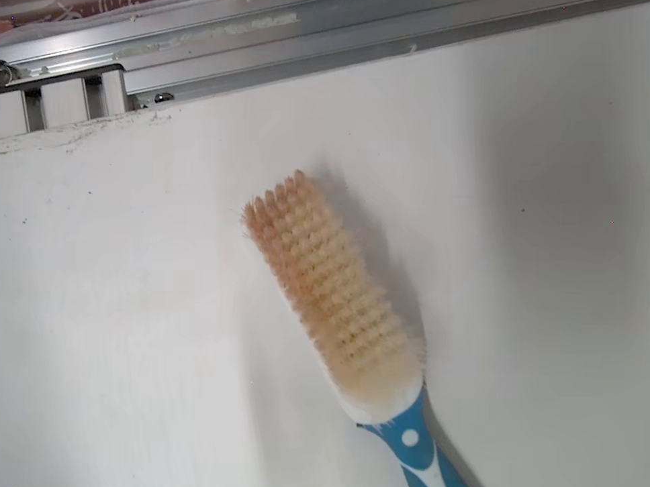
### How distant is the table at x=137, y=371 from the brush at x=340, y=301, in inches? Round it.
~4 in

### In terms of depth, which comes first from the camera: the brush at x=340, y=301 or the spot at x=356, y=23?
The brush at x=340, y=301

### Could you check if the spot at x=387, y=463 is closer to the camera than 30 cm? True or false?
True

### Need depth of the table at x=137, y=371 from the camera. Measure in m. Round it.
~0.18 m

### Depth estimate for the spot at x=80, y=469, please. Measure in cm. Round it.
~18 cm

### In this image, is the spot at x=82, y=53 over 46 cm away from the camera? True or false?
False

